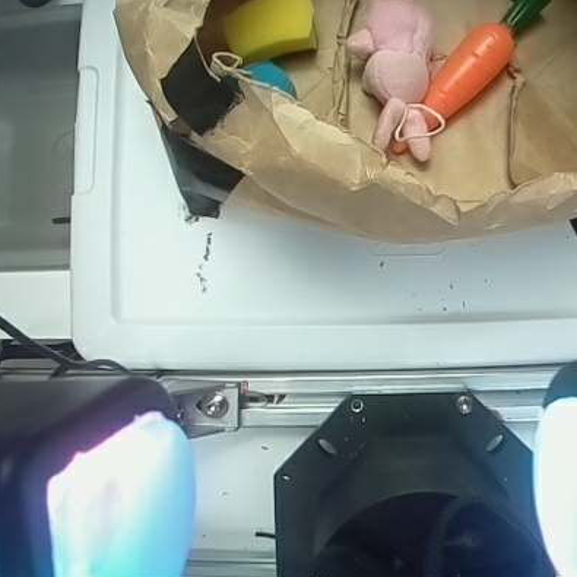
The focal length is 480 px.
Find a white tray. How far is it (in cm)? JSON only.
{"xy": [241, 289], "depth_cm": 28.9}
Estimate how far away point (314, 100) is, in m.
0.29
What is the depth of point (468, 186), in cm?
28.7
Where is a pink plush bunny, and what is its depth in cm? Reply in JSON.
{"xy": [393, 40], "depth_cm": 26.4}
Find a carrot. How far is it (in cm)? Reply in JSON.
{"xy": [481, 56], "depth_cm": 27.5}
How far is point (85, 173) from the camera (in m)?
0.30
